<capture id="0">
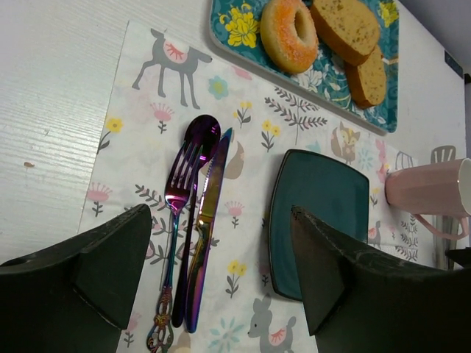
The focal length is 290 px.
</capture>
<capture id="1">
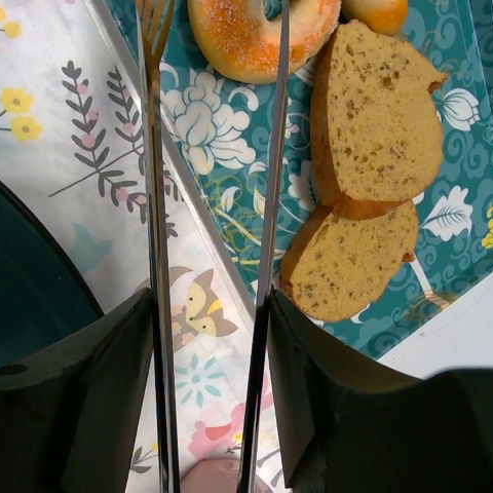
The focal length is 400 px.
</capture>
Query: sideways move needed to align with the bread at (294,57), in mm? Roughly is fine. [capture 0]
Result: It's 83 millimetres right.
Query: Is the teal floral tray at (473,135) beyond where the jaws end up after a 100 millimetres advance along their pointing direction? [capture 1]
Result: yes
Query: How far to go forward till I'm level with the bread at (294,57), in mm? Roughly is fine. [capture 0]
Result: 256 millimetres in the pointing direction.
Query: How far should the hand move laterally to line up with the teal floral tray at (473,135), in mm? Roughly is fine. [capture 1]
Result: It's 207 millimetres right.
